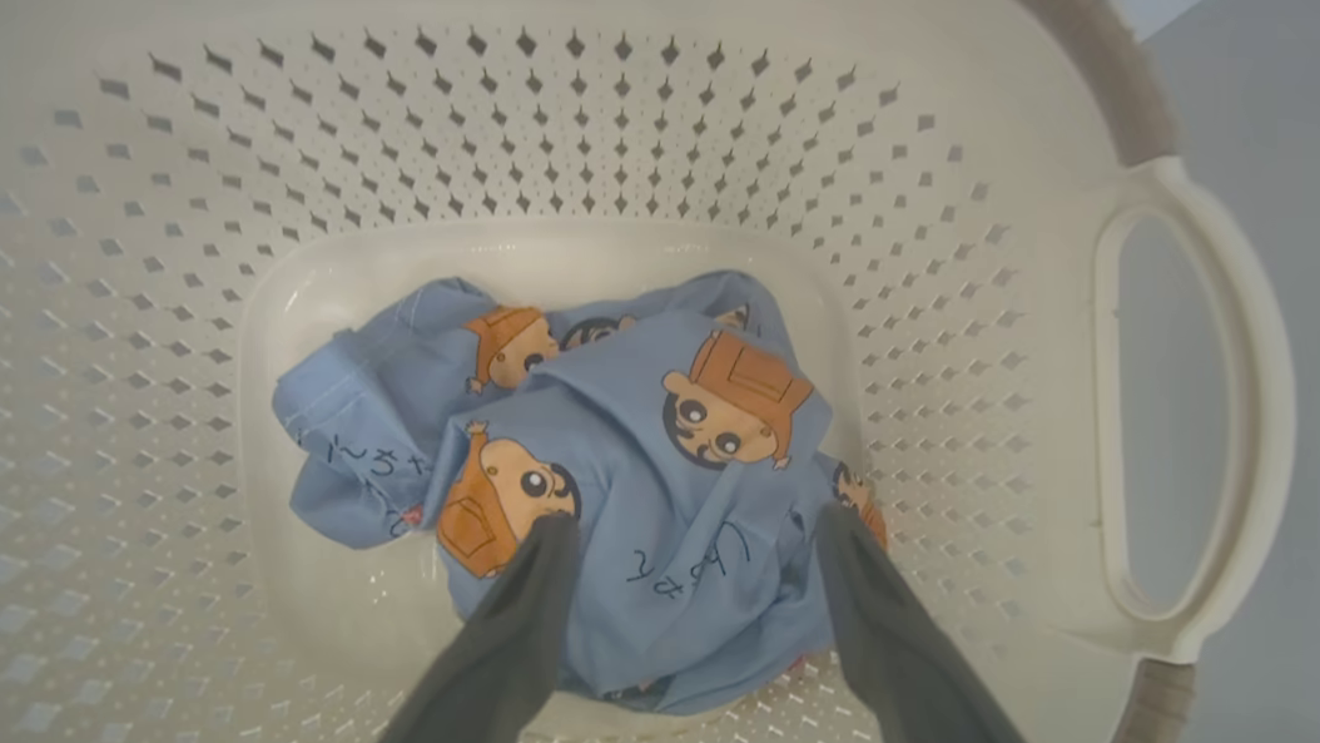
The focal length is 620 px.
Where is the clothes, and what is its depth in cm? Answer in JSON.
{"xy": [665, 479], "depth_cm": 18.5}
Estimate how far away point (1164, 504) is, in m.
0.28
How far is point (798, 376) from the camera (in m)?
0.20
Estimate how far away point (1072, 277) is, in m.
0.14
